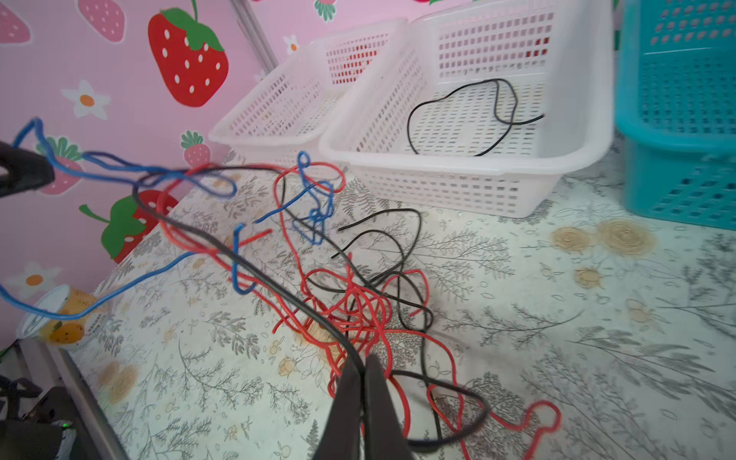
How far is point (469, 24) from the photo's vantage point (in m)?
0.415

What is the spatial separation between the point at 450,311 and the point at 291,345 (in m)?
0.171

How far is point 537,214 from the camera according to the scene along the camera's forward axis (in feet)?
0.910

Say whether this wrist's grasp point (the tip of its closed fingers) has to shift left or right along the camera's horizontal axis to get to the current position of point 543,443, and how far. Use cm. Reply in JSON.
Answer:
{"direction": "right", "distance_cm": 12.3}

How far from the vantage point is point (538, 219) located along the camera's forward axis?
27.4 cm

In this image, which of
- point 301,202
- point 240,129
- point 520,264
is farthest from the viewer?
point 240,129

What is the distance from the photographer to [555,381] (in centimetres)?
19.3

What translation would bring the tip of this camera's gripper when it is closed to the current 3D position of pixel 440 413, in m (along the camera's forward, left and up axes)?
(0.108, -0.060, -0.088)

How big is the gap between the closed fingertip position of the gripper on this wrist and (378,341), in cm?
16.8

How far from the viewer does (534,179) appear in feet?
0.683

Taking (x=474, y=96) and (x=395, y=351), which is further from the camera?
(x=474, y=96)

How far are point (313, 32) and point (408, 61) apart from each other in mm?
344

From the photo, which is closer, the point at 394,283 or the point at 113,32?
the point at 394,283

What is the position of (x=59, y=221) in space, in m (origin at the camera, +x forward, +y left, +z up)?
(0.469, 0.554, 0.007)

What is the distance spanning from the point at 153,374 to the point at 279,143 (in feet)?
1.024

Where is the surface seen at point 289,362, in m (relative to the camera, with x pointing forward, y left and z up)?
(0.270, 0.078, -0.134)

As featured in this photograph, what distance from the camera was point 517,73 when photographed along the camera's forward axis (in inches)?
16.54

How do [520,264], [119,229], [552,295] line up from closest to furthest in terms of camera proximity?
[552,295]
[520,264]
[119,229]

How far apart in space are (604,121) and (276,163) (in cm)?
42.0

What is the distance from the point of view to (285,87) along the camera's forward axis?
1.830 ft

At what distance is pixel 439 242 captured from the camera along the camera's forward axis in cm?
29.6

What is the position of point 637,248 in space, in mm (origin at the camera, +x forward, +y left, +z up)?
(228, -243, -19)

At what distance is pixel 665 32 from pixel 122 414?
0.813 meters

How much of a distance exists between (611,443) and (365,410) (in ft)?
0.673

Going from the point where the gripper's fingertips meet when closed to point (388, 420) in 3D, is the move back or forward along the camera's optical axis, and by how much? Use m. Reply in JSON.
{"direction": "back", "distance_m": 0.030}

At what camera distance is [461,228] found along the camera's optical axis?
0.978ft

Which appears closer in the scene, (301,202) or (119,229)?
(301,202)
